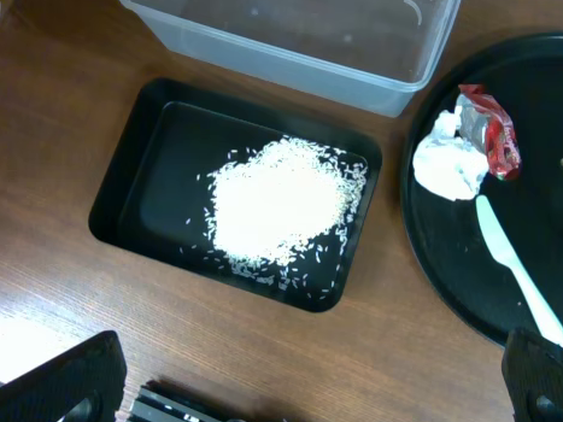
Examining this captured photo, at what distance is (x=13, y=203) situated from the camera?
46.9 centimetres

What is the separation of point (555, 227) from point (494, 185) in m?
0.08

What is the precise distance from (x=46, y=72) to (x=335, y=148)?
36.0cm

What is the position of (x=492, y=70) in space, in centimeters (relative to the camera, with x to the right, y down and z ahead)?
(24.3, -16.2, 43.0)

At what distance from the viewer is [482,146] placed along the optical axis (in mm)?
376

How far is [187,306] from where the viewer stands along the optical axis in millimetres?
425

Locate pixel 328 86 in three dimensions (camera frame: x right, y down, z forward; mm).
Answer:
(50, -132, 410)

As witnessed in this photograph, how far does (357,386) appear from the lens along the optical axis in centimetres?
39.3

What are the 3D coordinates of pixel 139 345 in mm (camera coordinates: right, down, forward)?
(-148, 141, 424)

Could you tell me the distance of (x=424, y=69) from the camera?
1.178 feet

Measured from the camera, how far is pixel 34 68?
49.7 centimetres

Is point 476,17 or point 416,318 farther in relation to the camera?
point 476,17

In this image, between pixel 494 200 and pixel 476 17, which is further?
pixel 476 17

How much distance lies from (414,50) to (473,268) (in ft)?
0.85

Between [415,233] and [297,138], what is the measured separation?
0.17 metres

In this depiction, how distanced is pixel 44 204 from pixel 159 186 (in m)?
0.13

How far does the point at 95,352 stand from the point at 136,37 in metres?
0.49

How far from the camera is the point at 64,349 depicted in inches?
17.01

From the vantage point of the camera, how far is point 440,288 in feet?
1.27

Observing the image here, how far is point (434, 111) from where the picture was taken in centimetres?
42.0
